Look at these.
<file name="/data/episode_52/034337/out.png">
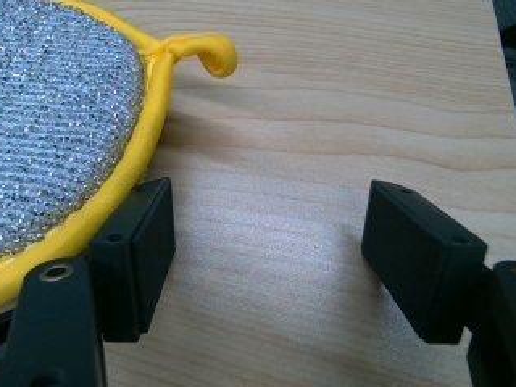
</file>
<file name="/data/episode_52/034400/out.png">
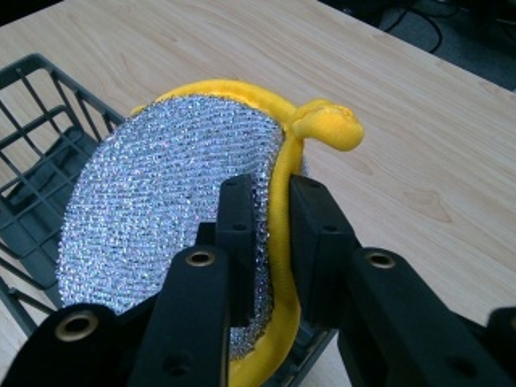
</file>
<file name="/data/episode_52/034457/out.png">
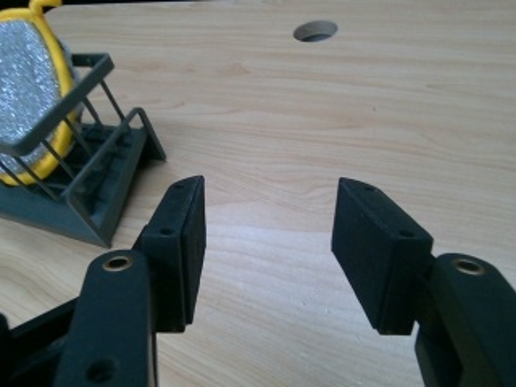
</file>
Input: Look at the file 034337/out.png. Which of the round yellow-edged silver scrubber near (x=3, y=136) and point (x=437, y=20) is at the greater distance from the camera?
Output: point (x=437, y=20)
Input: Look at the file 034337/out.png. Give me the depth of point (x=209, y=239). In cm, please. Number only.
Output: 11.0
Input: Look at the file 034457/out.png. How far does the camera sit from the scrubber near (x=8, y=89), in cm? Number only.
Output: 22.6
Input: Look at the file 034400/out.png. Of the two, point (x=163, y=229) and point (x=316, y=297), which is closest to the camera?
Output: point (x=316, y=297)
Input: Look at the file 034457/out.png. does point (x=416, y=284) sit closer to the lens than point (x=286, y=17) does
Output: yes
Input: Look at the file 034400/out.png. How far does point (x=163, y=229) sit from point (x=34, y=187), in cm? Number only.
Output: 18.2
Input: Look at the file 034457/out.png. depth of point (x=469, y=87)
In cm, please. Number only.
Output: 29.6
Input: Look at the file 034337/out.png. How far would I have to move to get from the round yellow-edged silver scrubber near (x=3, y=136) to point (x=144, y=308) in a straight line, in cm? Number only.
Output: 6.4
